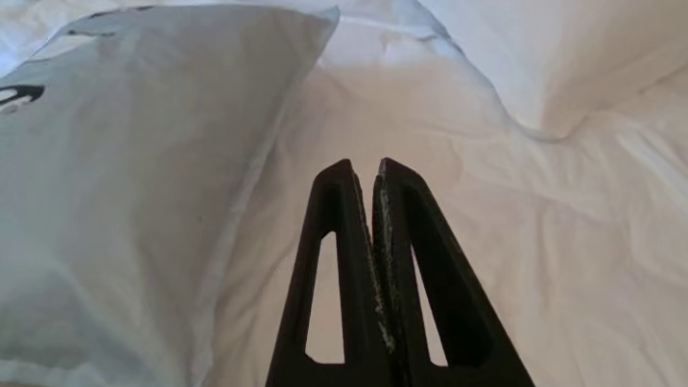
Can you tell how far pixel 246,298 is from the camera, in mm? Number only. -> 570
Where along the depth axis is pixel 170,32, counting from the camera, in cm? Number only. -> 63.8
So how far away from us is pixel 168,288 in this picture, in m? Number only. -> 0.416
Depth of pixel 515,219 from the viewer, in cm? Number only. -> 67.5
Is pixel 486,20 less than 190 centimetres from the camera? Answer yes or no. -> yes
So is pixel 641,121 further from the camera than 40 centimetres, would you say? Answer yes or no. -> yes
